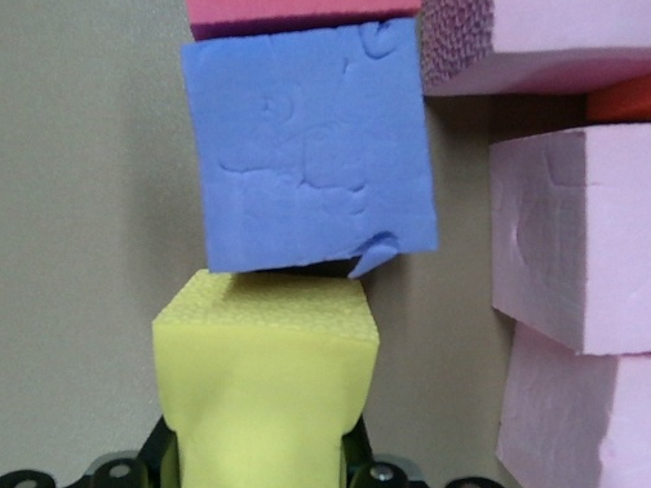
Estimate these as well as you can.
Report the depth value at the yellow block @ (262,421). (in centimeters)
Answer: 13.0cm
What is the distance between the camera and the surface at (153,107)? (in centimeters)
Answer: 17.8cm
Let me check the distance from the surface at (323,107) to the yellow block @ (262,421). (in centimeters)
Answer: 8.3cm
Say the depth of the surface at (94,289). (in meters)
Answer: 0.182m
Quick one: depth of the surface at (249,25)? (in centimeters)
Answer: 12.5cm
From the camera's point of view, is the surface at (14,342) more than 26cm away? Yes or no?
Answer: no
